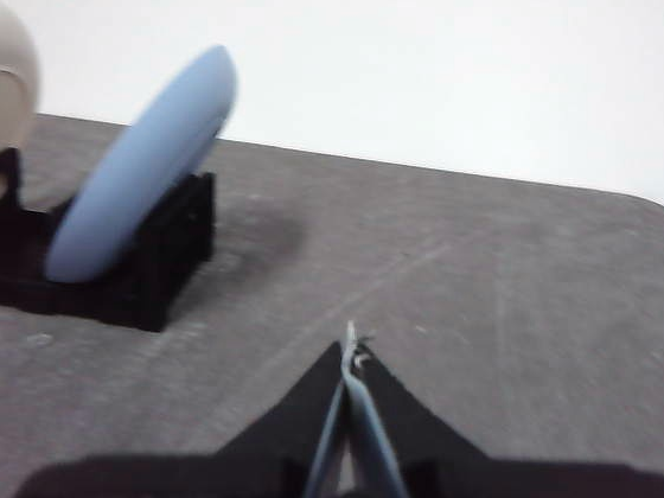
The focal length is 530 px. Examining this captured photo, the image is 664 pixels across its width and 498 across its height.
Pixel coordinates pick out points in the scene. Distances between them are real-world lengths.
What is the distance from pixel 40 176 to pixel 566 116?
64.9cm

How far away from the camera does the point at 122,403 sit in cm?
31.5

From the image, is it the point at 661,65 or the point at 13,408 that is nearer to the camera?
the point at 13,408

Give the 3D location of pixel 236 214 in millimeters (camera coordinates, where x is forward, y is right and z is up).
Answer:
(565, -100, 37)

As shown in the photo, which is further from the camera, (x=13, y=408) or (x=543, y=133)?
(x=543, y=133)

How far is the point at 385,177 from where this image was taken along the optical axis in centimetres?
72.5

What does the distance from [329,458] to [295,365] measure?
0.877 feet

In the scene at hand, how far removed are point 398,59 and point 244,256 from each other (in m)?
0.378

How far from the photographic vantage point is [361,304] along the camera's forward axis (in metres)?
0.438

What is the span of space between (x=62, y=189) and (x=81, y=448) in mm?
365

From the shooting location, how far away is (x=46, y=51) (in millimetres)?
754

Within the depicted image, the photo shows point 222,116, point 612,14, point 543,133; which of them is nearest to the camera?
point 222,116

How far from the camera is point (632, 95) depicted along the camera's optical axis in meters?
0.693

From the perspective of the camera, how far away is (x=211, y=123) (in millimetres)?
351

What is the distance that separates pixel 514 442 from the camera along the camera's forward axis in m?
0.319

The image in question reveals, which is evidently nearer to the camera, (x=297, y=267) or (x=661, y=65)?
(x=297, y=267)

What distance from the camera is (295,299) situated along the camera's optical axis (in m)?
0.433

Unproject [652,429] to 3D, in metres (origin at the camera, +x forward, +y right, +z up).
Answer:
(0.340, 0.207, -0.117)

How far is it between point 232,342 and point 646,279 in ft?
1.374

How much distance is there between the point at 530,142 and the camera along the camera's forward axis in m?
0.735

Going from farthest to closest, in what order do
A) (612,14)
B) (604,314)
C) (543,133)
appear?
(543,133), (612,14), (604,314)

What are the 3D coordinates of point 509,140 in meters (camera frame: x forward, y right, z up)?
(0.737, 0.246, 0.151)

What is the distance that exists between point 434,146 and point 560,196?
7.39 inches
